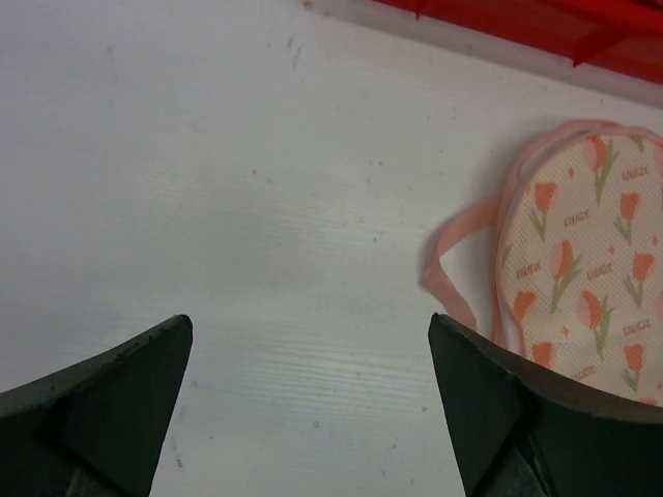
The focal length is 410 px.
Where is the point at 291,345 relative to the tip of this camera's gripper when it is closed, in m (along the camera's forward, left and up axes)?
(0.144, 0.026, -0.043)

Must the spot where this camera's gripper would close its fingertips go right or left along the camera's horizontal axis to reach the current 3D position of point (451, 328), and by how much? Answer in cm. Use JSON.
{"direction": "right", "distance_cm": 4.3}

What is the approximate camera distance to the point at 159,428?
11.6 centimetres

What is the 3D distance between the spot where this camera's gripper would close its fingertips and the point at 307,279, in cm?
14.8

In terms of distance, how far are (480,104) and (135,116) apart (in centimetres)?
26.0

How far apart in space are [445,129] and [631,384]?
0.258 metres

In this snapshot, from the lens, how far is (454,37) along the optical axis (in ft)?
1.055

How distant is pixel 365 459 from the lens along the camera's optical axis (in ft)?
0.997

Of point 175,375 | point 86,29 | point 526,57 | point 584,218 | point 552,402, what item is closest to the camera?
point 552,402

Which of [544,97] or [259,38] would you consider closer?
[259,38]

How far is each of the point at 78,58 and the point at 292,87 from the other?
142mm

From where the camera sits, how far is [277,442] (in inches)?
11.40

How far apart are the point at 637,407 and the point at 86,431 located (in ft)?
0.340

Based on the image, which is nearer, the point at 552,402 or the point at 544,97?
the point at 552,402

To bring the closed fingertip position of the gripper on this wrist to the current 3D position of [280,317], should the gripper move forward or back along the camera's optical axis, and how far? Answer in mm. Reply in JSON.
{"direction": "forward", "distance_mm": 142}

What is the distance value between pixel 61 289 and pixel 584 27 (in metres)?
0.407

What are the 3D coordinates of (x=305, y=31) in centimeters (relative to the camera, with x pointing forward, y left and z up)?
(29.6, 2.4, 16.3)

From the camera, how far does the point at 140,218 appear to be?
0.271 meters

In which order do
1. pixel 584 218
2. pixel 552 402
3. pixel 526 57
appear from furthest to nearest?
pixel 526 57 → pixel 584 218 → pixel 552 402

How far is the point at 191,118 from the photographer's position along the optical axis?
27.8 centimetres

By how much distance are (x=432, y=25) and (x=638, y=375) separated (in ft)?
1.085

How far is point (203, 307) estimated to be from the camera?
279mm

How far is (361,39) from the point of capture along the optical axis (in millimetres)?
305

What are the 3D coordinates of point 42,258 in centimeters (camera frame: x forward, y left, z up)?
(25.8, 19.1, -0.4)

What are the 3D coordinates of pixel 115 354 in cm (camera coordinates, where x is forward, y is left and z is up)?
(10.1, 5.6, -2.6)

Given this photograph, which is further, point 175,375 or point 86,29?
point 86,29

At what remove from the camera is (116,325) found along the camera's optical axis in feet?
0.876
